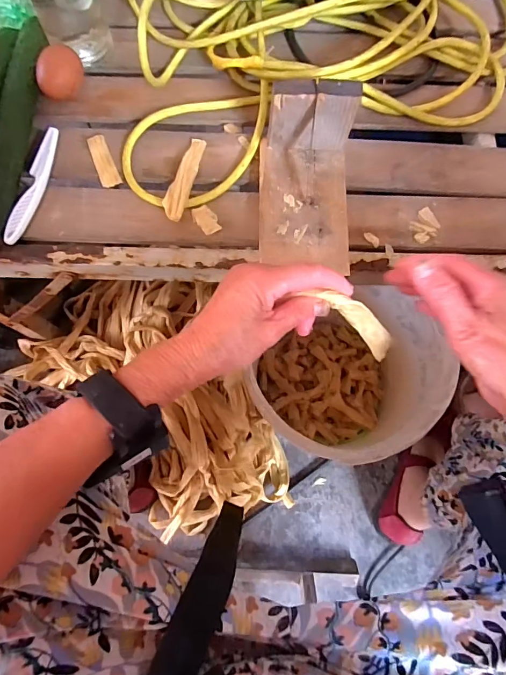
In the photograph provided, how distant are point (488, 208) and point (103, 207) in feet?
1.31

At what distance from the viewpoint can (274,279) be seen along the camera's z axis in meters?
0.27

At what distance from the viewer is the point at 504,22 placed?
493 mm

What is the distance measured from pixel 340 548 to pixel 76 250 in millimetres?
595

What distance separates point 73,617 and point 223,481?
0.38 meters

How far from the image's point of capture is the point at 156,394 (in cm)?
25.9

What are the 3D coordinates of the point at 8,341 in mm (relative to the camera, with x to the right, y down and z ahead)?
(-451, 7, 739)

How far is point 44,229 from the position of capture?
40.5cm

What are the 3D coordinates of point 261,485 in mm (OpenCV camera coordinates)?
(13, 238, 644)

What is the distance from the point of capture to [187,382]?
26.7 centimetres

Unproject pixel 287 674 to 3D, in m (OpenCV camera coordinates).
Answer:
(0.024, 0.231, 0.275)

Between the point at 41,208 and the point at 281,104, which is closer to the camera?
the point at 281,104

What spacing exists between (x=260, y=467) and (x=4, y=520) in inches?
18.83

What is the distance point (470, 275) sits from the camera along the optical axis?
28.2 centimetres

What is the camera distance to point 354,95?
348mm

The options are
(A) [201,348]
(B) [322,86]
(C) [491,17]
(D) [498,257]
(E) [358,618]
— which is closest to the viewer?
(A) [201,348]

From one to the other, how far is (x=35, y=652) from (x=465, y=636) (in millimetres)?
288

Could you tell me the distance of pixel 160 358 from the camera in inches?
10.55

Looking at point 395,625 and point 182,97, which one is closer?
point 395,625

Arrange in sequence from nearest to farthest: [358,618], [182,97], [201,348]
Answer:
1. [201,348]
2. [358,618]
3. [182,97]

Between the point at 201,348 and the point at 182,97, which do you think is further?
the point at 182,97

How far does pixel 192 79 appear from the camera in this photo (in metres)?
0.47

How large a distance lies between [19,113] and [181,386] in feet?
1.17
